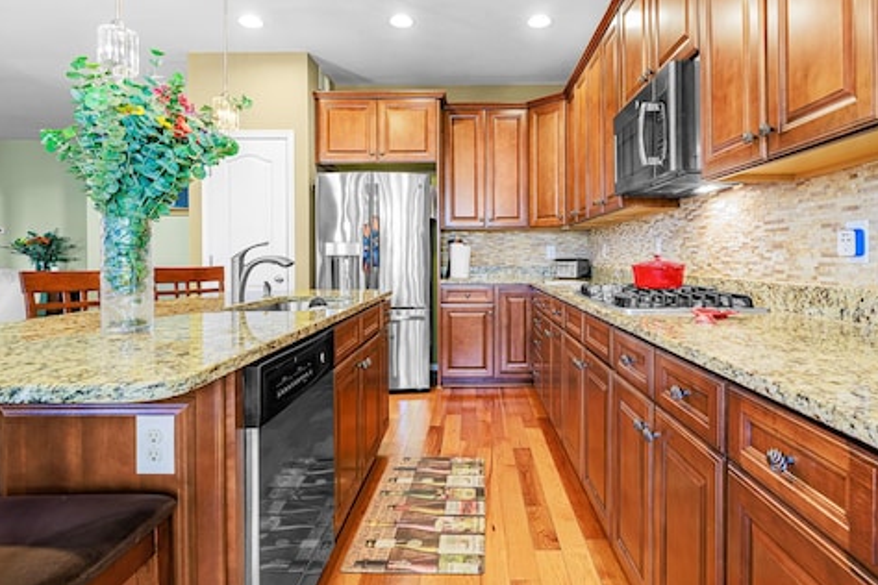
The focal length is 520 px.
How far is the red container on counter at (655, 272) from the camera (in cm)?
228.7
